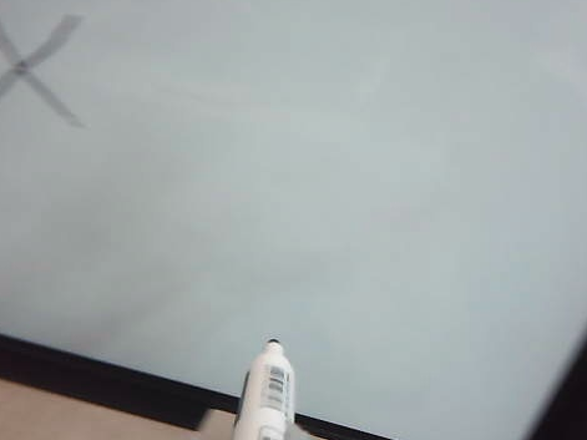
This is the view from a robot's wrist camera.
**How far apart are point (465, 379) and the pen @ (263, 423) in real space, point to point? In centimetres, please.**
My estimate is 28.5 cm.

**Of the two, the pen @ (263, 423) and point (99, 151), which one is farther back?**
Point (99, 151), by depth.

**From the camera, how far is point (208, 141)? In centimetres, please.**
Close to 32.2 cm.

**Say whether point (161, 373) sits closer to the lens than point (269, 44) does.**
No

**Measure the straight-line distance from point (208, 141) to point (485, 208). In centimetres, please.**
Around 15.8 cm, point to point.

